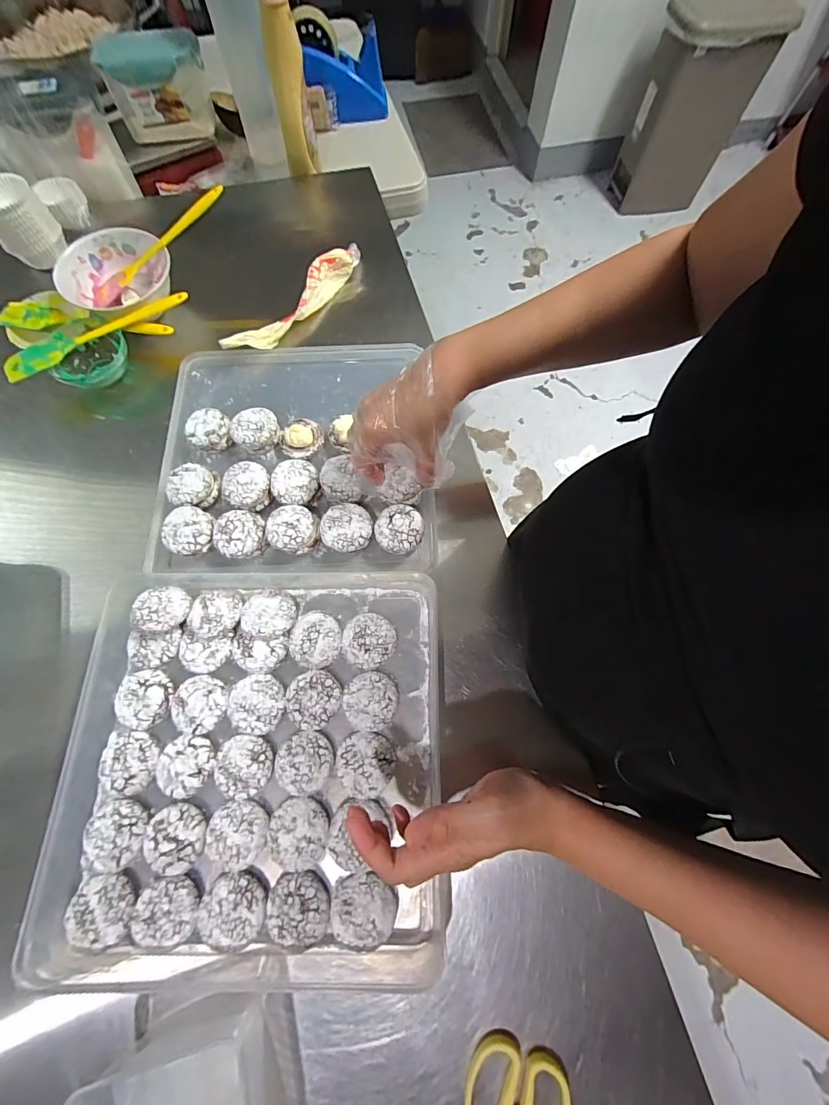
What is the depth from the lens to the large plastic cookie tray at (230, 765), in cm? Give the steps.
Edge pixels: (30, 885), (449, 882)
Real size parallel to the image plane ≈ 35.8 cm
Size in the image = √((449 − 30)² + (885 − 882)²) = 419 px
Focal length ≈ 410 px
Distance from the camera = focal length × real size / size in the image = 410 × 35.8 / 419 = 35.0 cm
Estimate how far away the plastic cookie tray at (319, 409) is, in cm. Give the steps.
Edge pixels: (157, 501), (434, 501)
Real size parallel to the image plane ≈ 30.6 cm
Size in the image = 434 − 157 = 277 px
Distance from the camera = focal length × real size / size in the image = 410 × 30.6 / 277 = 45.3 cm
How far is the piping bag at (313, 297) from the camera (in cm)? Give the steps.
Edge pixels: (232, 349), (355, 243)
Real size parallel to the image plane ≈ 20.5 cm
Size in the image = √((355 − 232)² + (349 − 243)²) = 162 px
Distance from the camera = focal length × real size / size in the image = 410 × 20.5 / 162 = 51.9 cm
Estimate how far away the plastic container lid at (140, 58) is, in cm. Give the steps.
Edge pixels: (92, 61), (200, 52)
Real size parallel to the image plane ≈ 16.0 cm
Size in the image = √((200 − 92)² + (61 − 52)²) = 108 px
Distance from the camera = focal length × real size / size in the image = 410 × 16.0 / 108 = 60.7 cm
